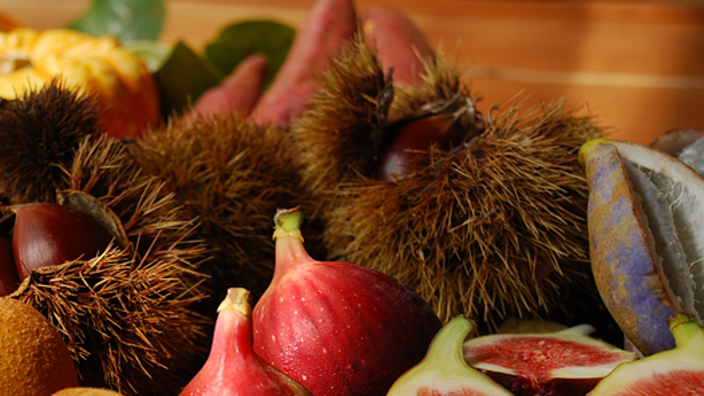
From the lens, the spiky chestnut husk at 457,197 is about 13.8in away.
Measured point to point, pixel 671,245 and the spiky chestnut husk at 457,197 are 2.8in apart.
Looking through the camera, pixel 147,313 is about 12.6in away.
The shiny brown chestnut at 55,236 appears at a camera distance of 12.6in.
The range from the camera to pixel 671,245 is 12.5in.
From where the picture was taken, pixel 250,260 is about 15.0in away.
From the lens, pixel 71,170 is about 13.7in away.
